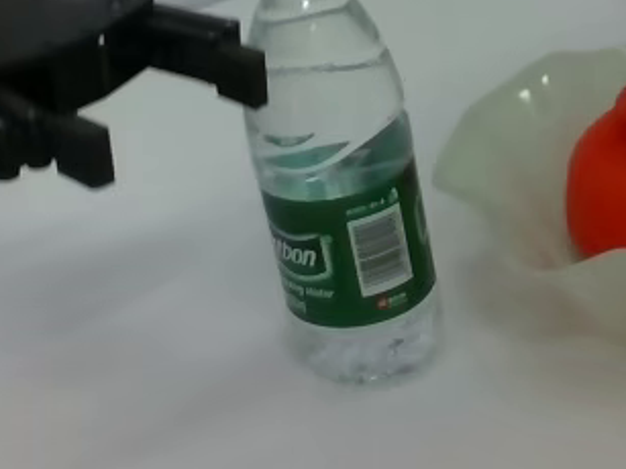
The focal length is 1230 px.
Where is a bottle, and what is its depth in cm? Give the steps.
Location: (339, 194)
Edges: (252, 160), (411, 126)
Size in pixels = √((411 − 252)² + (160 − 126)²) = 163 px
Real size ≈ 5.9 cm
Distance from the camera = focal length × real size / size in pixels = 1230 × 5.9 / 163 = 44.5 cm
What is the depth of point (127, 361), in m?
0.513
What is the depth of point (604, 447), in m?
0.409
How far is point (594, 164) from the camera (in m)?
0.493
